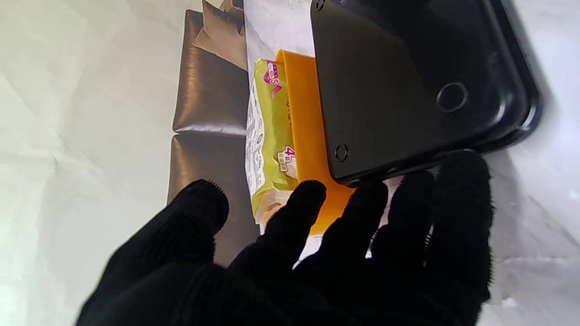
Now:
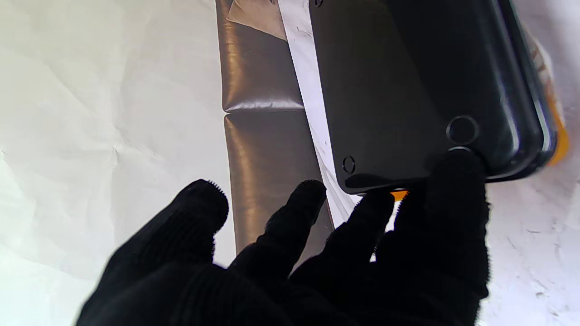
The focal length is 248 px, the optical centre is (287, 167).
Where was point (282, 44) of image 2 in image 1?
[242, 74]
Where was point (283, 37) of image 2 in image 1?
[245, 67]
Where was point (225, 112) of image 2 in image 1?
[175, 132]
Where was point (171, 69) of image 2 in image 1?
[126, 85]
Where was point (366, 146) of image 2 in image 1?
moved
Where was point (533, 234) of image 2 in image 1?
hidden
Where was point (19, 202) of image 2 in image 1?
out of view
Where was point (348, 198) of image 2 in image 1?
hidden
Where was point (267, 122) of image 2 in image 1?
[214, 146]
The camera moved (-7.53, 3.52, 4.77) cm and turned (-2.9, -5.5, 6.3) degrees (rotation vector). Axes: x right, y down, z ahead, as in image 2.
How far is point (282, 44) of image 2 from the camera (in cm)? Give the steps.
Same point in image 1: (242, 74)
Lens distortion: small
Corrected for the turn = (242, 74) rotated by (2.9, 5.5, -6.3) degrees = (255, 65)
Disparity in x = 255 - 282 = -27 px
Pixels from centre = 255 - 287 = -32 px
Depth = (focal length · move right - pixels from centre · move ahead) / disparity = (248 · (-7.53) - (-32) · 4.77) / (-27) = (-1867.44 - (-152.64)) / (-27) = -1714.8 / (-27) = 63.5 cm
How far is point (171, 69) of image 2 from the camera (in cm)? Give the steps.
Same point in image 1: (126, 85)
Lens distortion: small
Corrected for the turn = (126, 85) rotated by (2.9, 5.5, -6.3) degrees = (148, 92)
Disparity in x = 148 - 171 = -23 px
Pixels from centre = 148 - 287 = -139 px
Depth = (focal length · move right - pixels from centre · move ahead) / disparity = (248 · (-7.53) - (-139) · 4.77) / (-23) = (-1867.44 - (-663.03)) / (-23) = -1204.41 / (-23) = 52.4 cm
